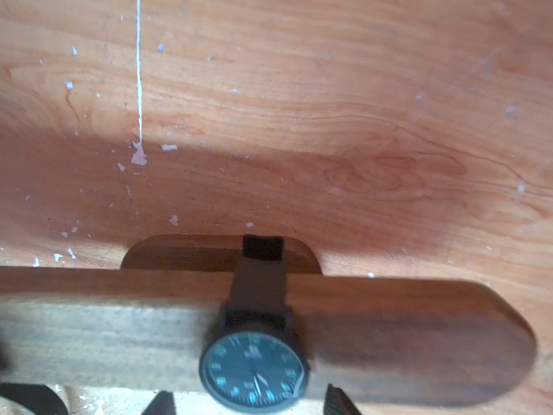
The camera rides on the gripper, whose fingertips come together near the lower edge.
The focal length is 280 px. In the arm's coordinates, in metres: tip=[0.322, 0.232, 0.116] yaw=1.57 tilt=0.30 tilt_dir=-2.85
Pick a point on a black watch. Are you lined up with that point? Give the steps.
Black watch: at (253, 372)
Spot straight below the gripper: (255, 386)
Offset right in the picture ~ 0.000 m
Offset up in the picture ~ 0.006 m
Picture right, in the arm's axes = (cos(yaw), sin(yaw)) = (cos(1.57), sin(1.57)) = (0.001, 1.000)
Picture up, in the arm's axes = (-sin(yaw), cos(yaw)) = (-1.000, 0.001)
Move = offset right * picture right + offset up * picture up = 0.000 * (0.001, 1.000) + 0.006 * (-1.000, 0.001) = (-0.006, 0.000) m
New position = tip + move = (0.322, 0.232) + (-0.006, 0.000) = (0.316, 0.232) m
Distance to move = sqrt((-0.006)**2 + 0.000**2) = 0.006 m
Lined up (within 0.02 m)? 0.006 < 0.02, so yes
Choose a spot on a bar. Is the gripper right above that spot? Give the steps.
Bar: at (75, 331)
Spot straight below the gripper: (255, 386)
Offset right in the picture ~ -0.072 m
Offset up in the picture ~ 0.014 m
Picture right, in the arm's axes = (cos(yaw), sin(yaw)) = (cos(1.57), sin(1.57)) = (0.001, 1.000)
Picture up, in the arm's axes = (-sin(yaw), cos(yaw)) = (-1.000, 0.001)
Move = offset right * picture right + offset up * picture up = -0.072 * (0.001, 1.000) + 0.014 * (-1.000, 0.001) = (-0.014, -0.072) m
New position = tip + move = (0.322, 0.232) + (-0.014, -0.072) = (0.308, 0.160) m
Distance to move = sqrt((-0.014)**2 + (-0.072)**2) = 0.073 m
Lined up (within 0.02 m)? 0.073 >= 0.02, so no
